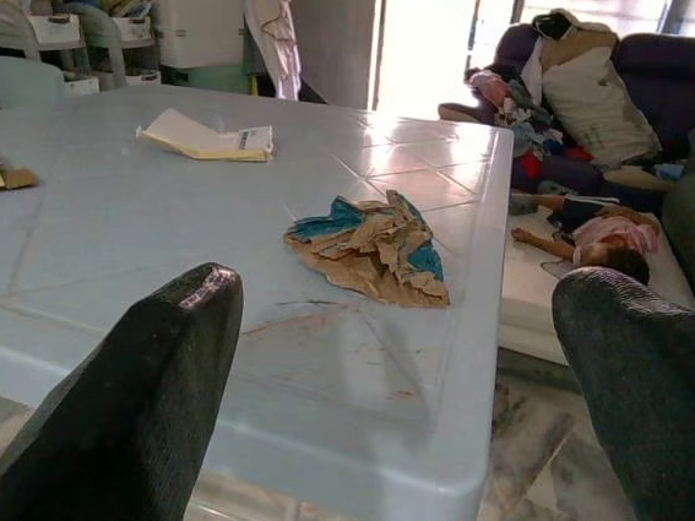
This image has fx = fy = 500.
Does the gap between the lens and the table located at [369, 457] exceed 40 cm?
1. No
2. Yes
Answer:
1. No
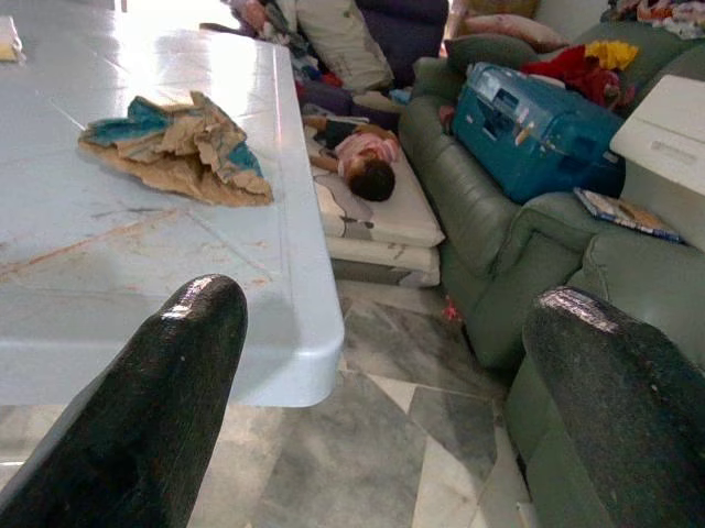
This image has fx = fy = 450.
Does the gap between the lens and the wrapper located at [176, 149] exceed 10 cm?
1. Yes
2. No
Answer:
1. Yes
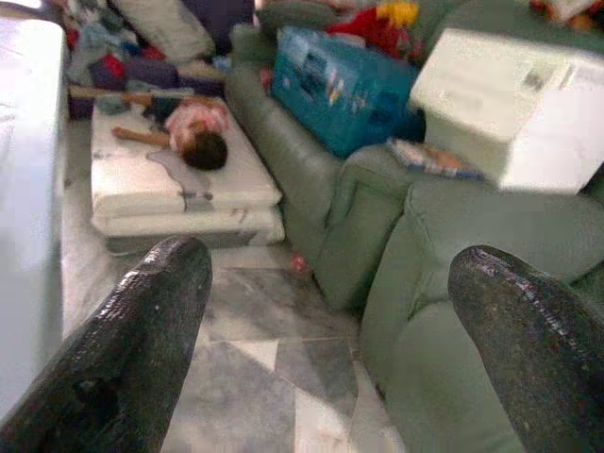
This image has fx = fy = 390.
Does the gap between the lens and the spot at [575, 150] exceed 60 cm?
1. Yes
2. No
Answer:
1. Yes
